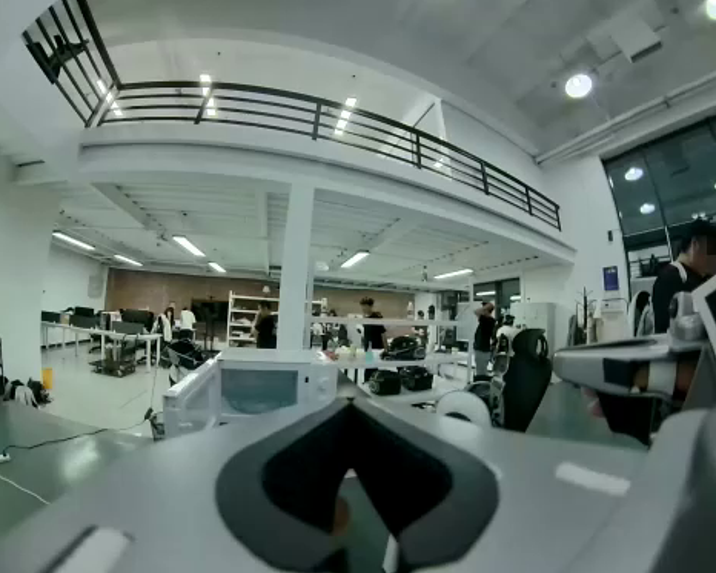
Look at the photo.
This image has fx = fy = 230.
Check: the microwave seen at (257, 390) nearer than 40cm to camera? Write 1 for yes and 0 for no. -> 0
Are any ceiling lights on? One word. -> Yes
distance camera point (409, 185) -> 234cm
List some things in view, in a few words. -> microwave, tables, shelves, chair, people, pillar
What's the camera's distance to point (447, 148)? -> 291cm
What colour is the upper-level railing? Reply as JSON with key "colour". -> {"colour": "black"}
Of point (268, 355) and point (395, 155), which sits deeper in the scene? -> point (395, 155)
